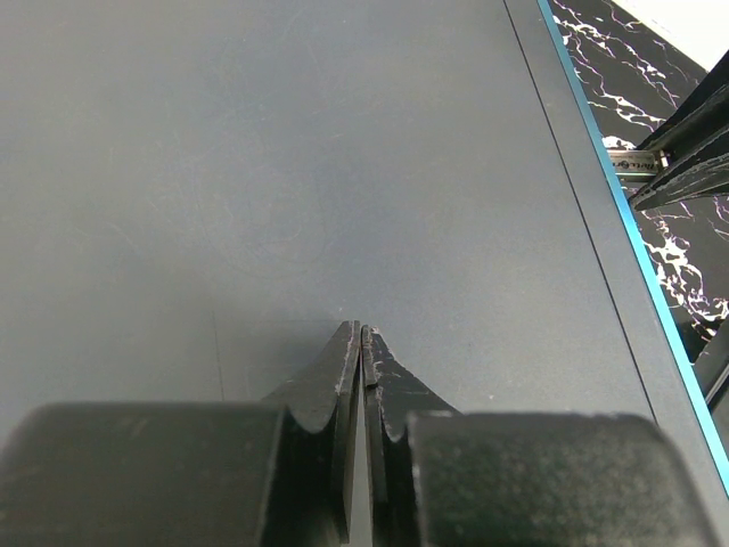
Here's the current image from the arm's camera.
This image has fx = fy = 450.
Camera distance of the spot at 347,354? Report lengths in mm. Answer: I'd say 111 millimeters.
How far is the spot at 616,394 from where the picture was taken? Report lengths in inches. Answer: The depth is 6 inches.
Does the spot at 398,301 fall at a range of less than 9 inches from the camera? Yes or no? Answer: Yes.
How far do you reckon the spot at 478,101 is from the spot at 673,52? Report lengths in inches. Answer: Best guess: 23 inches.
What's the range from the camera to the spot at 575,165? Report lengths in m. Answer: It's about 0.19 meters away.
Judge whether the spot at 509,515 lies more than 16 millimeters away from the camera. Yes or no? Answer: Yes.
